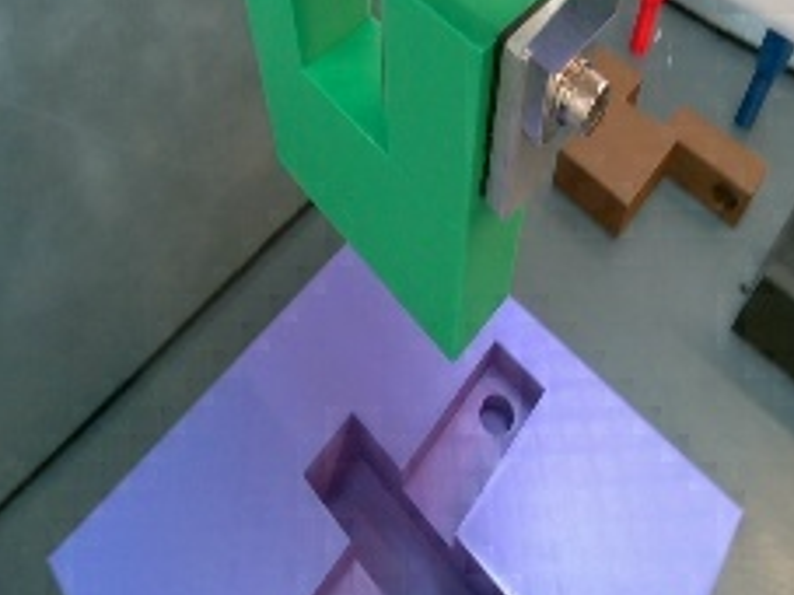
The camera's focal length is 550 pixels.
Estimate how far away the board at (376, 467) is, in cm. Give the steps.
Real span ≈ 27.3 cm
Edges: (138, 467), (694, 467)
Span in the image = 694 − 138 = 556 px
Depth = focal length × real span / span in the image = 550 × 27.3 / 556 = 27.0 cm
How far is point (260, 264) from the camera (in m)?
0.391
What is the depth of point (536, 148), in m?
0.137
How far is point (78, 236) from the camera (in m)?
0.324
